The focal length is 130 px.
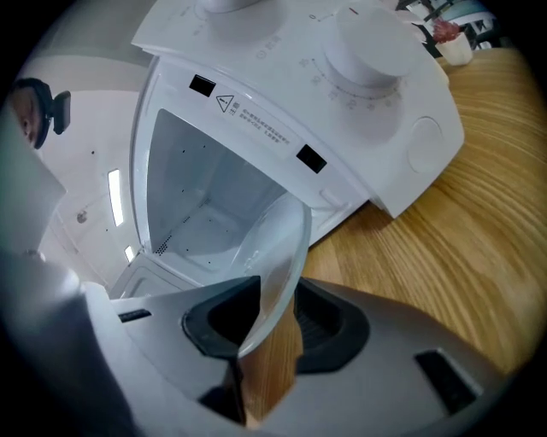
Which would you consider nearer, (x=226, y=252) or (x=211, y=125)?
(x=211, y=125)

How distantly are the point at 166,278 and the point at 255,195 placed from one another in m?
0.31

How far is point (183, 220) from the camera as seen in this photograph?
0.30 meters

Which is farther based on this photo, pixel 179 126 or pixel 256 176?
pixel 256 176

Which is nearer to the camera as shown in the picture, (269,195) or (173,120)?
(173,120)

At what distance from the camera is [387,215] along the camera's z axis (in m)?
0.09

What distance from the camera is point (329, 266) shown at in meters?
0.12

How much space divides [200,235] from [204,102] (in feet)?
1.06

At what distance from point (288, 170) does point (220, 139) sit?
5.7 cm

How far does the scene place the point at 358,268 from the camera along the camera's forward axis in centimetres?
9.5

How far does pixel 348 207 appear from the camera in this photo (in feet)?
0.35

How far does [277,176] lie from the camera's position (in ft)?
0.32

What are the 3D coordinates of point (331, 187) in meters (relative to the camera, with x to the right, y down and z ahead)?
(0.043, -0.023, 0.098)

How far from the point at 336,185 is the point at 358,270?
73 millimetres

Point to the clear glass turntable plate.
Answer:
[279,247]

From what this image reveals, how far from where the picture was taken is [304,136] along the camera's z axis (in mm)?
79

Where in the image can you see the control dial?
(371,43)

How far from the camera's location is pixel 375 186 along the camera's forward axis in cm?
6.3

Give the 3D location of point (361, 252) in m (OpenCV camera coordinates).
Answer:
(0.075, 0.033, 0.100)
